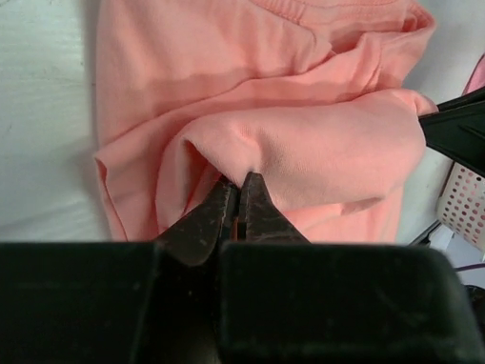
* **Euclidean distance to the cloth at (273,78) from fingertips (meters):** 0.05
